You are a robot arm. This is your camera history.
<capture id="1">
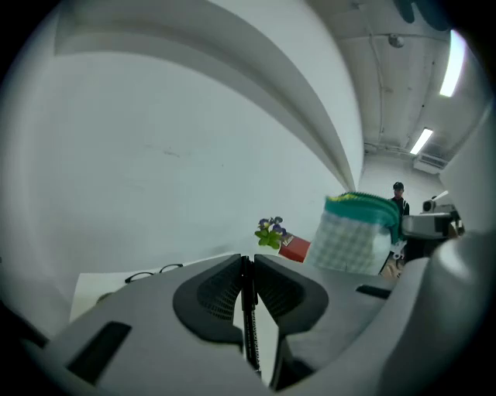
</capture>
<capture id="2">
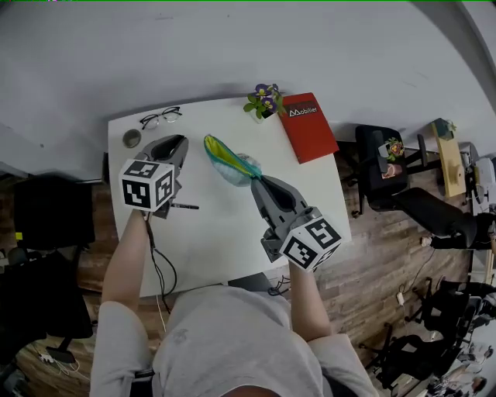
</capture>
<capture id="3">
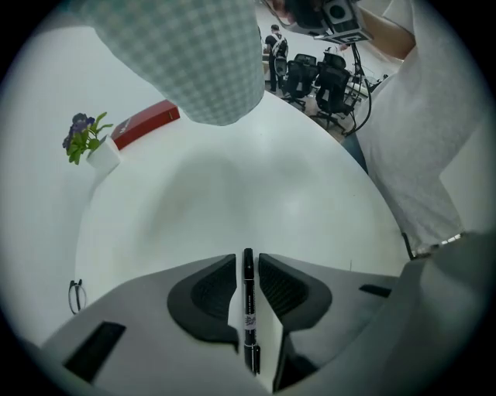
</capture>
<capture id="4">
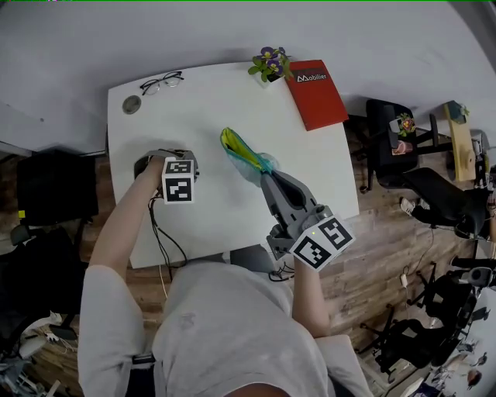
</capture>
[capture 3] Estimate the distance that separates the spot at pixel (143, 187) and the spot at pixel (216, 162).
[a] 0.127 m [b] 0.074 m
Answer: a
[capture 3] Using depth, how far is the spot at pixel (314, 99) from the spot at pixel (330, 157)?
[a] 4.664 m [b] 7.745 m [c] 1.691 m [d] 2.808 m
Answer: d
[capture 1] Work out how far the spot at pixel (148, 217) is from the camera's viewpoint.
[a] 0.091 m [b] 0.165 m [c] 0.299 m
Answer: c
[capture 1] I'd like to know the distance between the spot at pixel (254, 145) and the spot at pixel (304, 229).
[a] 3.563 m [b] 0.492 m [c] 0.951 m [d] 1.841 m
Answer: c
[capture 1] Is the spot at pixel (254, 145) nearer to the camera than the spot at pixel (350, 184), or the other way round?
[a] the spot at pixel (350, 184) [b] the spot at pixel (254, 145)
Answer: b
